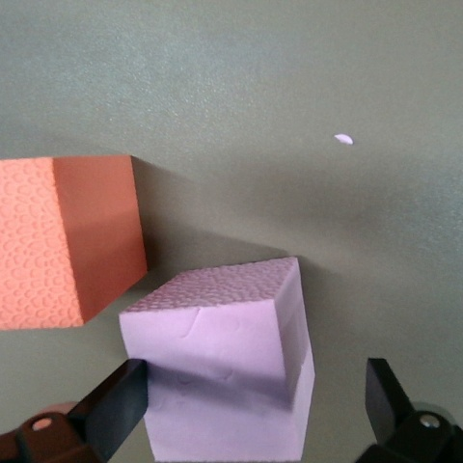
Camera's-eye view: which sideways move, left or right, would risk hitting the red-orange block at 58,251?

left

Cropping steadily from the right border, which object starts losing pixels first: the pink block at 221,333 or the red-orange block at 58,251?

the pink block

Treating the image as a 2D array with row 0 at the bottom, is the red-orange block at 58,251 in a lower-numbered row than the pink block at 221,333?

no

